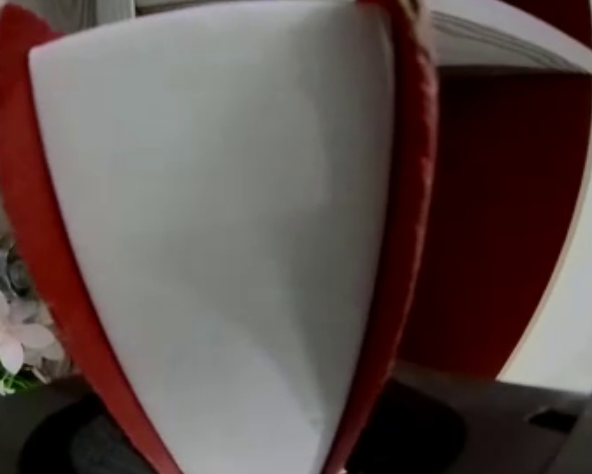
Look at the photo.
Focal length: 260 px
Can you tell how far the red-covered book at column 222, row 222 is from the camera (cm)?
about 4.1cm

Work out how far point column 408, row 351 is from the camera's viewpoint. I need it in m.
about 0.283m

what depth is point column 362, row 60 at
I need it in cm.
about 3.7cm

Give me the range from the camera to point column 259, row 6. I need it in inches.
about 1.2in

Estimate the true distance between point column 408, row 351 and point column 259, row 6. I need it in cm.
about 32.5cm

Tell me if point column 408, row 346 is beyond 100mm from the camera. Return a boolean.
true

